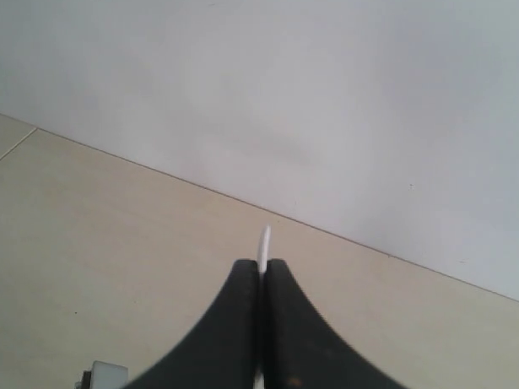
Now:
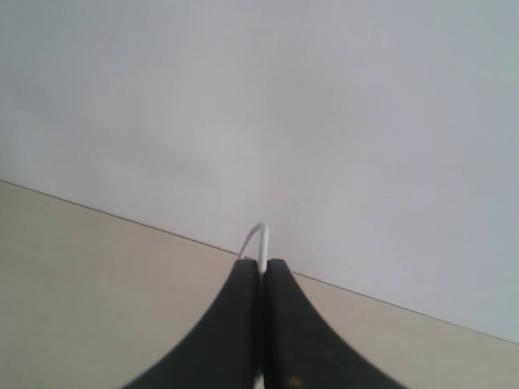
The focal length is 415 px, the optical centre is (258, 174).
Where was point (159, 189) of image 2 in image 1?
[259, 166]
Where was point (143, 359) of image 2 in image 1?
hidden
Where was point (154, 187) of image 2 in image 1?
[254, 164]
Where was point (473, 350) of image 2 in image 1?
out of view
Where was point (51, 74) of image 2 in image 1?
[158, 48]
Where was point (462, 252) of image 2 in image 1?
out of view
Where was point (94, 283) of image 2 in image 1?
[195, 256]
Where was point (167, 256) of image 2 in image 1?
[265, 233]
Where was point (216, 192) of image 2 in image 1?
[319, 171]
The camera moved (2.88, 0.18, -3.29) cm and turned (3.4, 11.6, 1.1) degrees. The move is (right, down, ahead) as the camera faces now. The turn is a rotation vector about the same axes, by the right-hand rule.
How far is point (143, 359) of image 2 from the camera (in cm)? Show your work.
Match in image 1: hidden, so can't triangulate
Estimated depth ≈ 57.8 cm
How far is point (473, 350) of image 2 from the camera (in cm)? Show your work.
Match in image 1: out of view, so can't triangulate
Estimated depth ≈ 62.3 cm
